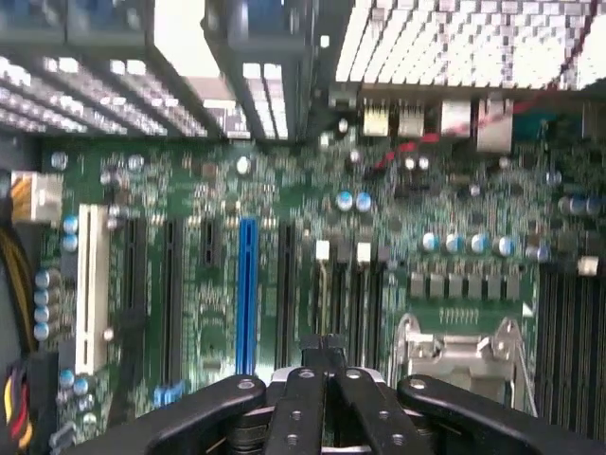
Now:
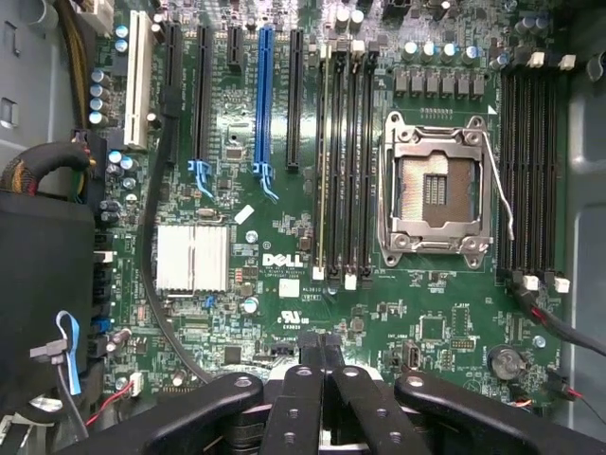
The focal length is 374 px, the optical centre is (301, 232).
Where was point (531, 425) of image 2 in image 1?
on the gripper
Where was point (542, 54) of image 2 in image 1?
[595, 261]
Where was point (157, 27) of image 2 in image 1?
[113, 224]
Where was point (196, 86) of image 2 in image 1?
[163, 289]
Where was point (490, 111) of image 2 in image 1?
[525, 311]
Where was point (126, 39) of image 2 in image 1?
[76, 234]
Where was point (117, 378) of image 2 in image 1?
out of view
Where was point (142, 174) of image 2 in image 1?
[102, 392]
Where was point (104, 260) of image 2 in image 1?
out of view
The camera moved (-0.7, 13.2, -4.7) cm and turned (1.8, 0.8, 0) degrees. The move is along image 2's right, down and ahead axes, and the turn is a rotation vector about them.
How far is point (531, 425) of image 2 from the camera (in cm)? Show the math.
Match in image 1: it moves with the camera, so can't triangulate
Estimated depth ≈ 8.2 cm
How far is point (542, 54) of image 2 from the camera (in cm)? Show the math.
Match in image 1: (595, 261)
Lens distortion: small
Without the rotation = (595, 261) rotated by (-1.8, -0.8, 0) degrees = (587, 272)
Disparity in y = 272 - 54 = 218 px
Pixels from centre = 272 - 232 = 40 px
Depth = (focal length × move down - pixels from centre × move ahead) / disparity = (374 × 13.2 - 40 × (-4.7)) / 218 = (4936.8 - (-188)) / 218 = 5124.8 / 218 = 23.5 cm
